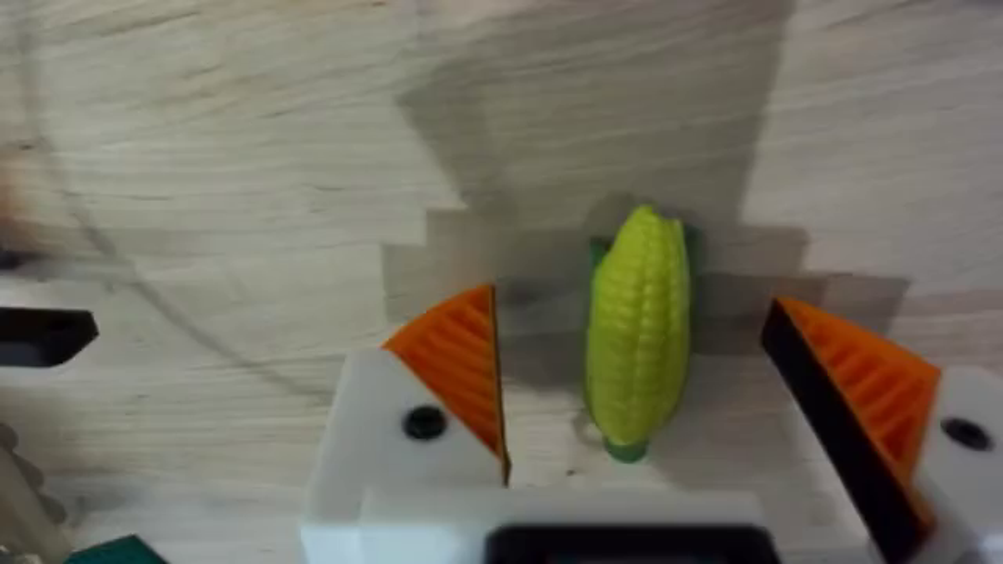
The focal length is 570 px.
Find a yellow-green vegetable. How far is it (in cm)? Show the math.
Pixel: (638, 315)
Opposite edges: (589, 330), (689, 333)
Apparent size = sqrt((689 - 589)^2 + (333 - 330)^2) = 100 px
Real size ≈ 3.1 cm
Distance from the camera = focal length * real size / apparent size = 570 * 3.1 / 100 = 17.7 cm
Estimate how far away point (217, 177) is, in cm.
18.8
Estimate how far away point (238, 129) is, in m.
0.18
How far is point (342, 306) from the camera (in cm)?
21.2
